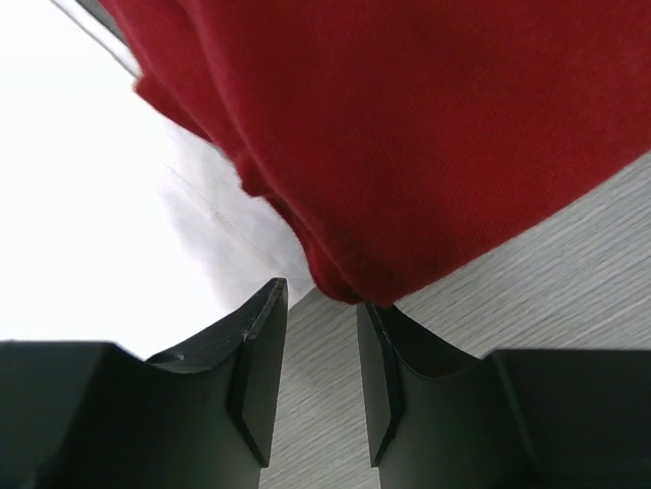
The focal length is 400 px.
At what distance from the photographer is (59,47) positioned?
0.166m

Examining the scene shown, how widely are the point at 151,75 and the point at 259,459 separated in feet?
0.300

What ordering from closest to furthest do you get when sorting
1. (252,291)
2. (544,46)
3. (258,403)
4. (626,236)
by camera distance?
1. (544,46)
2. (258,403)
3. (626,236)
4. (252,291)

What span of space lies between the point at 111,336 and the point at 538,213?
0.192 meters

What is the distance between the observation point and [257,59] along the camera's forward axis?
0.206 feet

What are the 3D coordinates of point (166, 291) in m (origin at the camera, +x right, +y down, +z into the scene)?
(-0.073, 0.022, 0.179)

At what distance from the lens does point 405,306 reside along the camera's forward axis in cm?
15.8

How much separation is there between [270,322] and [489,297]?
90mm

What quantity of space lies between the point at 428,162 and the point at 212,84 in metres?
0.045

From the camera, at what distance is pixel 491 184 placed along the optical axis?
0.067m

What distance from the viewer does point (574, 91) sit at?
0.205ft

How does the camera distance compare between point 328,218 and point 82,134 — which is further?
point 82,134

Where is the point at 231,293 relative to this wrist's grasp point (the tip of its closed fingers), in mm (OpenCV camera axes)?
(-39, 4, 24)

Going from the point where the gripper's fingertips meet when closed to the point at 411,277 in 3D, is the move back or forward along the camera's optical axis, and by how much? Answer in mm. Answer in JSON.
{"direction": "back", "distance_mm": 74}

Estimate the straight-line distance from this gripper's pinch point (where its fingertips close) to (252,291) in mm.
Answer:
36

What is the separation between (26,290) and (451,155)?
0.708 ft

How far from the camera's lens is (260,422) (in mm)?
94

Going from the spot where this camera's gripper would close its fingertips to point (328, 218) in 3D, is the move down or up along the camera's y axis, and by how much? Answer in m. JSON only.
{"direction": "up", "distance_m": 0.022}

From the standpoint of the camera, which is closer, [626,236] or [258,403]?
[258,403]

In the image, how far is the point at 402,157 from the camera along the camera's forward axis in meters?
0.065

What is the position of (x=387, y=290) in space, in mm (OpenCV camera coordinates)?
(12, 9, 77)

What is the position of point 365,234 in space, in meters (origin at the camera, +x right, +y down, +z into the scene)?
(0.007, -0.002, 0.069)

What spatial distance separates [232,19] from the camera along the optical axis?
62mm

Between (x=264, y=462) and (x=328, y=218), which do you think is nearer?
(x=328, y=218)

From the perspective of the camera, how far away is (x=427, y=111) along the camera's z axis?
0.207 feet

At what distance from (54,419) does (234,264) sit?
14.0 centimetres

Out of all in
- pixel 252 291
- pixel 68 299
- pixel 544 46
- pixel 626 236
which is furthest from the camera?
pixel 68 299
